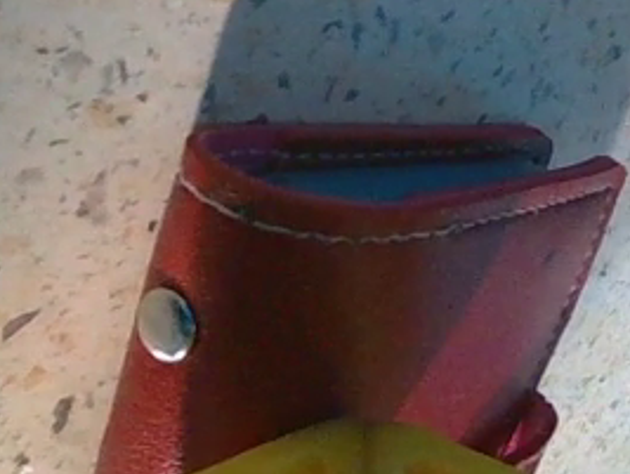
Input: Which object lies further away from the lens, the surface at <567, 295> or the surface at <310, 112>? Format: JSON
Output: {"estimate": "surface at <567, 295>"}
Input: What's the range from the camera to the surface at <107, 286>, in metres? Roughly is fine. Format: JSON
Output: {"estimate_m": 0.09}
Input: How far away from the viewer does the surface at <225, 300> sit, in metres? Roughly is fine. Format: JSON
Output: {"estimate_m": 0.08}
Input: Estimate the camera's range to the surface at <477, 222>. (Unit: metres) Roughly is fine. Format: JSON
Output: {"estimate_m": 0.10}
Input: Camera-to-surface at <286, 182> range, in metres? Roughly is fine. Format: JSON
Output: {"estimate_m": 0.09}
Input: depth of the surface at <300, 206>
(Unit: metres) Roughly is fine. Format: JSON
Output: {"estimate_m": 0.08}
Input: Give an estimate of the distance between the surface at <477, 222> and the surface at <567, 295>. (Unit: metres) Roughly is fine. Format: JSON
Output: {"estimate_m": 0.04}
